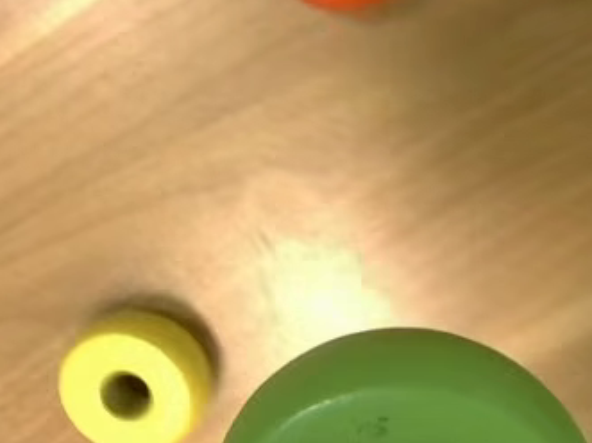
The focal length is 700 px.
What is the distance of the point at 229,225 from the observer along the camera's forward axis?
233 mm

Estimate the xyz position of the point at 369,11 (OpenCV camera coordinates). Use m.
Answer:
(0.022, -0.061, 0.211)

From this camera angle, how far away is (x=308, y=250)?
23.0cm

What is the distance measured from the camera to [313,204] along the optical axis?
0.226 meters

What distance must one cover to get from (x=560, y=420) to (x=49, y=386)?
0.217m

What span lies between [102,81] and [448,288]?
126mm

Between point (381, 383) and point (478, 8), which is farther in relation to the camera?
point (478, 8)

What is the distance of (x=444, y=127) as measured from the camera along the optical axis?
0.214 meters

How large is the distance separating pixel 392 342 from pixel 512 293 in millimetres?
144

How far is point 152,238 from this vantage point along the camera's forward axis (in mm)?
239

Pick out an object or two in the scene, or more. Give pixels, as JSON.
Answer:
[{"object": "yellow ring", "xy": [142, 383]}]

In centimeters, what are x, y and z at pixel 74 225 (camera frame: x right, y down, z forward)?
(-7.2, 0.2, 24.3)

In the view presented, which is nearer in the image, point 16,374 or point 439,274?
point 439,274

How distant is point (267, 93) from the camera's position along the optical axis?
8.72 inches

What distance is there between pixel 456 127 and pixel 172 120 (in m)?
0.088

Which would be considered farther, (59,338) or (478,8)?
(59,338)

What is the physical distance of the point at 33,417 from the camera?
0.262 metres

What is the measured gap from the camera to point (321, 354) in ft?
0.296
